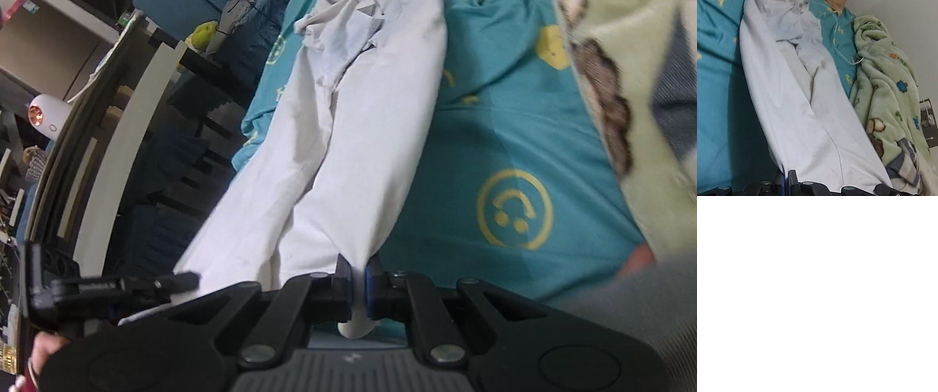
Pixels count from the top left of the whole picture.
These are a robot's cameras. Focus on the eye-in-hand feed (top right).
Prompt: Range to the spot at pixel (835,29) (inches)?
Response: approx. 34.7 inches

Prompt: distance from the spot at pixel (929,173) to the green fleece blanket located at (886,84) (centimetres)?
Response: approx. 33.5 centimetres

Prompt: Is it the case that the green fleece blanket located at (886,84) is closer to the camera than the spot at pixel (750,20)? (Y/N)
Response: N

